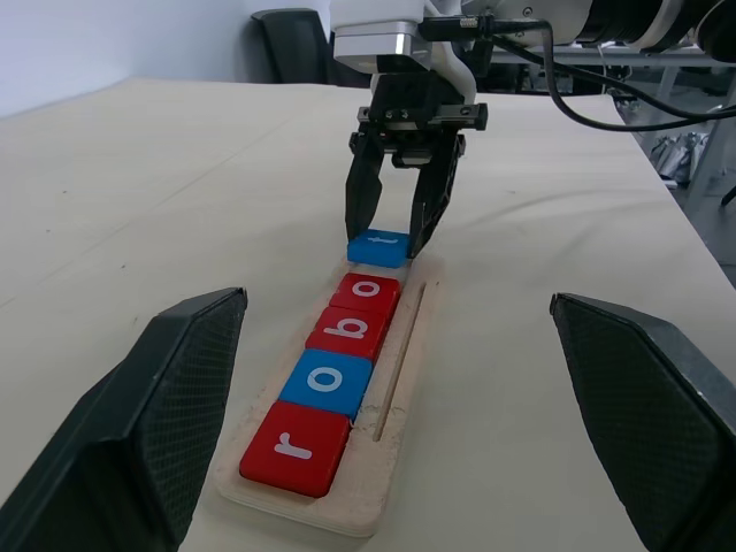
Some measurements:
1. What is the depth value of the spot at pixel x=715, y=535 (cm)?
5.7 cm
2. Is the spot at pixel x=343, y=434 farther from the camera than the spot at pixel x=665, y=496? Return a boolean.
true
3. At what distance from the camera does the spot at pixel x=292, y=414 appear (cm)?
17.0 cm
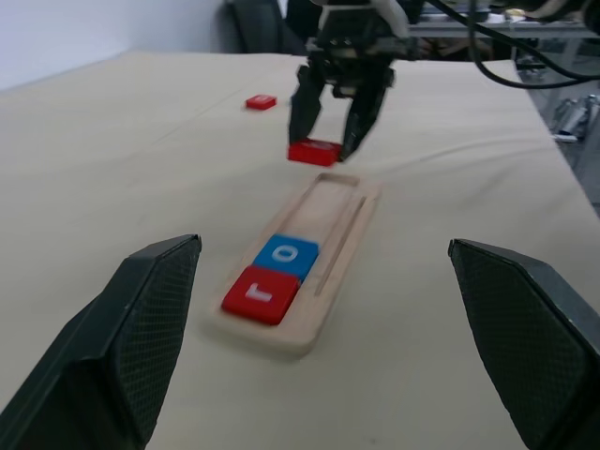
4. What is the depth value of the spot at pixel x=248, y=246 (cm)?
23.5 cm
5. Is the spot at pixel x=111, y=427 farther from the camera than the spot at pixel x=313, y=40? Return a boolean.
false
6. At what distance from the camera does the spot at pixel x=519, y=400 appear (cm)?
7.2 cm
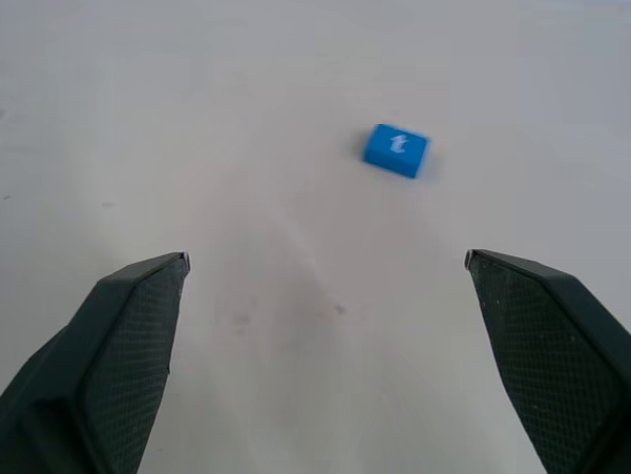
7. What is the depth value of the spot at pixel x=341, y=334 (cm)?
15.5 cm
8. Is the spot at pixel x=235, y=343 farther from the camera than the spot at pixel x=580, y=321? Return a boolean.
true
9. At what distance from the camera does the spot at pixel x=315, y=294 appear (cm)?
16.6 cm
